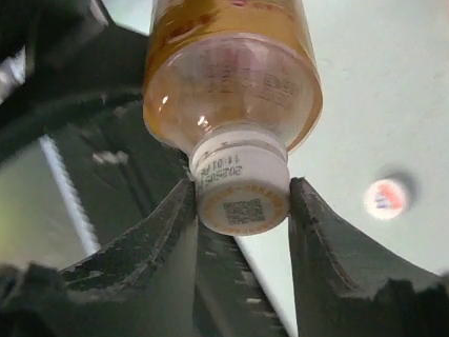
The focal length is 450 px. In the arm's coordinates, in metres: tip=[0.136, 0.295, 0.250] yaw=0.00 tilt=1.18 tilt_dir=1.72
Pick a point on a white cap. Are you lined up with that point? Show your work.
White cap: pixel (242, 189)
Where the gripper would land if it went straight down: (243, 188)
Gap right in the image ≈ 0.007 m
Gap up in the image ≈ -0.004 m
Image right, in the arm's axes = (cos(yaw), sin(yaw)) = (cos(0.00), sin(0.00)) = (1.000, 0.000)
Image up, in the arm's axes = (-sin(yaw), cos(yaw)) = (0.000, 1.000)
Move = gap right × image right + gap up × image up = 0.007 × (1.000, 0.000) + (-0.004) × (0.000, 1.000) = (0.007, -0.004) m
New position = tip + move = (0.136, 0.295) + (0.007, -0.004) = (0.143, 0.291) m
Distance to move = √(0.007² + (-0.004)²) = 0.008 m
Lined up (within 0.02 m)? 0.008 < 0.02, so yes
